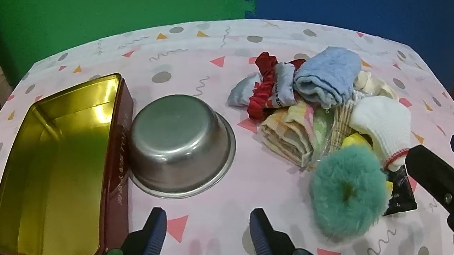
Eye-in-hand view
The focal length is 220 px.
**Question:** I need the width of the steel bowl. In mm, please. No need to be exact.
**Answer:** Around 114 mm.

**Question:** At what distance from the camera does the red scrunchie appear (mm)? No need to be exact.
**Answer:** Around 250 mm.

